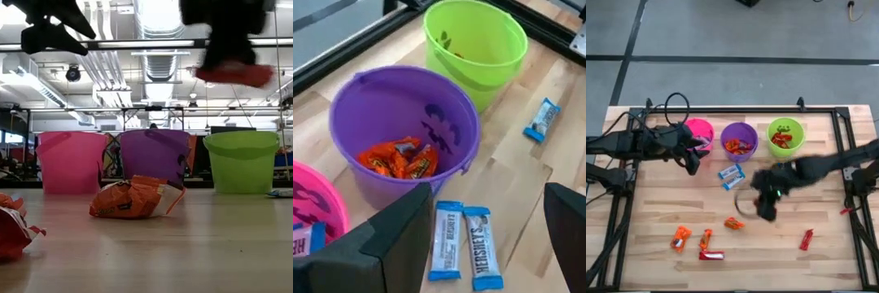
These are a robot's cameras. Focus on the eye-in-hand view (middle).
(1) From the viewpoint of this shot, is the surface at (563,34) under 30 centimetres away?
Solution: no
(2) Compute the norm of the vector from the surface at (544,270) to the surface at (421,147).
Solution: 21.9 centimetres
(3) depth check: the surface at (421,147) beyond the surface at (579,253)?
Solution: yes
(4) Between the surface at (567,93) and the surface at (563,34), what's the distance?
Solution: 16.9 centimetres
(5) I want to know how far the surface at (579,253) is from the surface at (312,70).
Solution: 45.0 centimetres
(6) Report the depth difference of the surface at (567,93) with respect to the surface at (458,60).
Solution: 17.8 centimetres
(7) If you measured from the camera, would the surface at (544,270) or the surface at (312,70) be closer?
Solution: the surface at (544,270)
